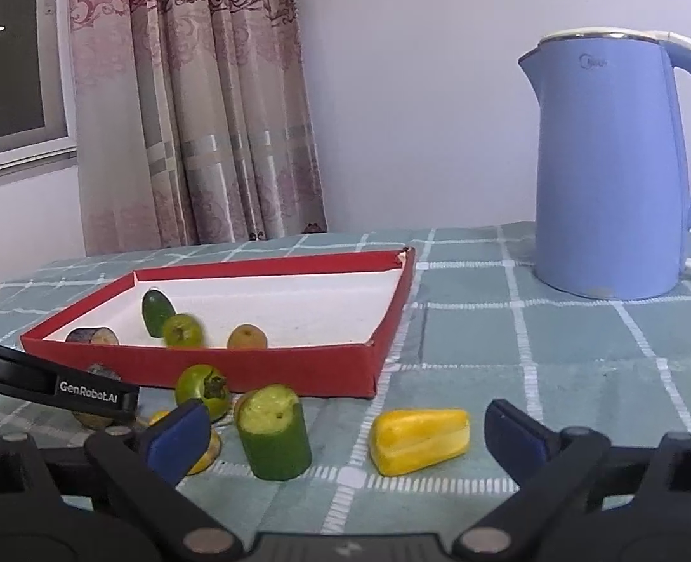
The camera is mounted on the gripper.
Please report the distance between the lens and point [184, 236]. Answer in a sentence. From the lens, point [184, 236] is about 102.7 cm away.
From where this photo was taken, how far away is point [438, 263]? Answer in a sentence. In this image, the depth of point [438, 263] is roughly 50.5 cm.
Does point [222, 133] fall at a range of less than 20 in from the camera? no
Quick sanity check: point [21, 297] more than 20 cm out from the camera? yes
